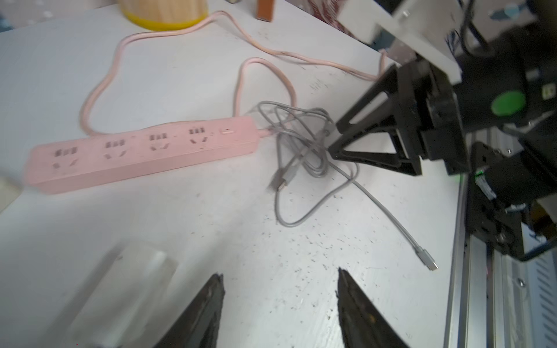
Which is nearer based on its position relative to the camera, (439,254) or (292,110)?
(439,254)

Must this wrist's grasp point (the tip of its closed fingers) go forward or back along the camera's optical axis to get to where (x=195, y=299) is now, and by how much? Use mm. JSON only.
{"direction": "back", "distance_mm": 19}

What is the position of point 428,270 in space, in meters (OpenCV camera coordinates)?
(0.183, 0.114, 0.237)

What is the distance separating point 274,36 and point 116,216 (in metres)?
0.438

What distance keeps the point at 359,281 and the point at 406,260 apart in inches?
2.82

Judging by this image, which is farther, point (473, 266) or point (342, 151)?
point (473, 266)

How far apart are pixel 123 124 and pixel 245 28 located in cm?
32.8

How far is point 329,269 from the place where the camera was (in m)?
0.215

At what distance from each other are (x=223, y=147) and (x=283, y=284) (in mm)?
157

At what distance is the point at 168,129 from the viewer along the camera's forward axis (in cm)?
23.1

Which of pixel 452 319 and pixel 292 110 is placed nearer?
pixel 452 319

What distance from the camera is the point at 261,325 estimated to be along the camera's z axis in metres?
0.179

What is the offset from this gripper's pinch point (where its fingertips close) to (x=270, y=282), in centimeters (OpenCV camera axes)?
(-0.7, 5.6, 10.2)

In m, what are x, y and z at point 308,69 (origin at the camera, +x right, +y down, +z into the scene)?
(0.064, -0.192, 0.400)

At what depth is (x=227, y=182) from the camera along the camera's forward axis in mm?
244

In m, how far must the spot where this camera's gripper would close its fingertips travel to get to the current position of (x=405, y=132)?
0.132

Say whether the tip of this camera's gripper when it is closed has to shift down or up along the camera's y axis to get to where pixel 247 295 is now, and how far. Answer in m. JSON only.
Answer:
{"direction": "down", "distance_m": 0.063}

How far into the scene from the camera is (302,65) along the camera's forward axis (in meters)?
0.404

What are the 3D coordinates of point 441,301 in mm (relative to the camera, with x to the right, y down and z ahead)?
(186, 140, 221)

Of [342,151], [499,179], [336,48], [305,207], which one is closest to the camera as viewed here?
[342,151]

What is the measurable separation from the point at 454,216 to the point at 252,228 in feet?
0.962

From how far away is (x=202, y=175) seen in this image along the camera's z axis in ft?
0.794

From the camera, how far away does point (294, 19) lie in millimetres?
502

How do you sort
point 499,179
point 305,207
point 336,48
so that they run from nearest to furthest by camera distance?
point 305,207 → point 499,179 → point 336,48

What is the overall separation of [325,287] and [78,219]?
257mm

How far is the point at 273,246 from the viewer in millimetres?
216

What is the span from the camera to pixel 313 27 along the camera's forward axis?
50.0 centimetres
